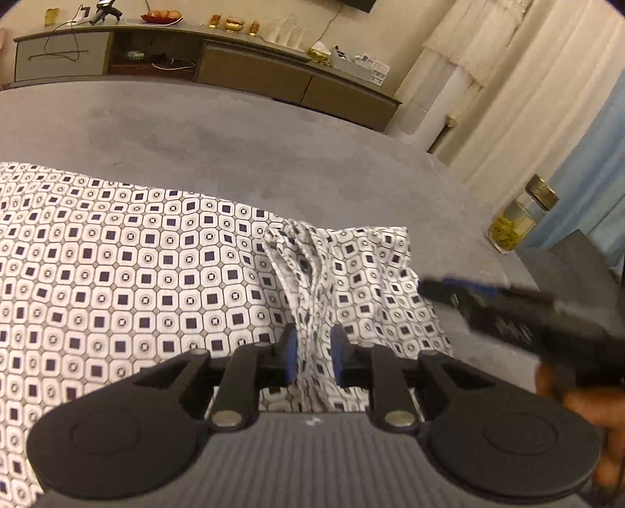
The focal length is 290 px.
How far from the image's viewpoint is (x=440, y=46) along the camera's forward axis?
1246mm

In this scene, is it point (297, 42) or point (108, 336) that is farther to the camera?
point (297, 42)

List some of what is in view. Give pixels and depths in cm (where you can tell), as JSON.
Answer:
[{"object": "raised ridge", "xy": [309, 274]}, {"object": "grey seat", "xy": [566, 266]}, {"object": "grey table", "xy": [234, 137], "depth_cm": 33.3}]

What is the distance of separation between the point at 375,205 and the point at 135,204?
0.909 ft

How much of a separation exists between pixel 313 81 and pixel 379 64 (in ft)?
1.928

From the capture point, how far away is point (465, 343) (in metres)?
0.260

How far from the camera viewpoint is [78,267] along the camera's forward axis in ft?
0.460

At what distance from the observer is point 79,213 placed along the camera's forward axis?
6.27 inches

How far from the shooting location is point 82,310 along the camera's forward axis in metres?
0.129

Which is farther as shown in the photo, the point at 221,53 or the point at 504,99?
the point at 504,99

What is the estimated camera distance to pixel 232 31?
115.8cm

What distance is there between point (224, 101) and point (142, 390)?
1.496ft

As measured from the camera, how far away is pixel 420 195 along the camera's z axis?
46.0cm

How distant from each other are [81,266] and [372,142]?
527 millimetres

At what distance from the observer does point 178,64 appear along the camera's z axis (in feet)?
3.586

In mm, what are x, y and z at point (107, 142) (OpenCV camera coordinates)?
(-225, -131, 233)

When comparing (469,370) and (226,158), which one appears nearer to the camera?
(469,370)

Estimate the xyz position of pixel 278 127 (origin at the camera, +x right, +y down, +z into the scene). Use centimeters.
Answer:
(-5.6, -20.5, 40.2)
